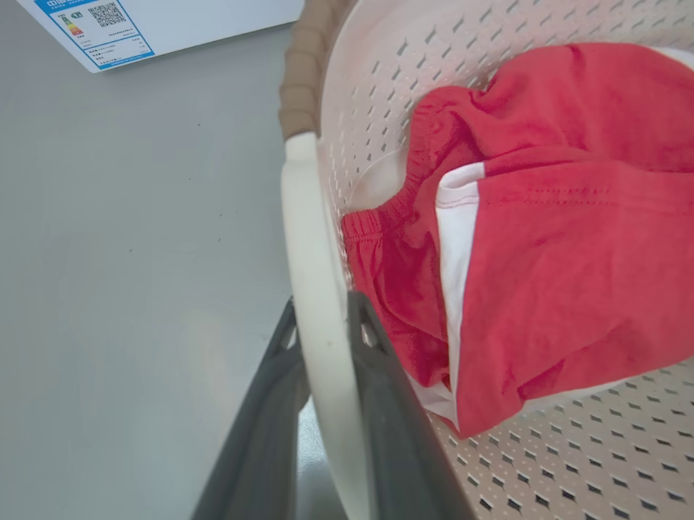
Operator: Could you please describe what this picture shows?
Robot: A gripper's dark fingers straddle the rim of a white perforated basket holding red clothing with white trim, on a grey floor with part of a white object bearing a blue label nearby.
Operator: Find the real distance, not the image one, between the point at (547,79) and the point at (650,209). (Unit: inches)
Robot: 3
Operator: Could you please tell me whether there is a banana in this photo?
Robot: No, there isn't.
Operator: Tell me how far into the scene the red garment at (597,238) sits, measured from the camera. (Unit: inches)
Robot: 6
Operator: Tell me how far it is between the point at (649,329) and the red garment at (597,238). (Unit: inches)
Robot: 2
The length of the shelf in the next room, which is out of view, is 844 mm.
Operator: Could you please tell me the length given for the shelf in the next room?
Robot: The shelf in the next room is 844 mm long.
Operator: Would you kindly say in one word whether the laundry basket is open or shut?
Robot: Open
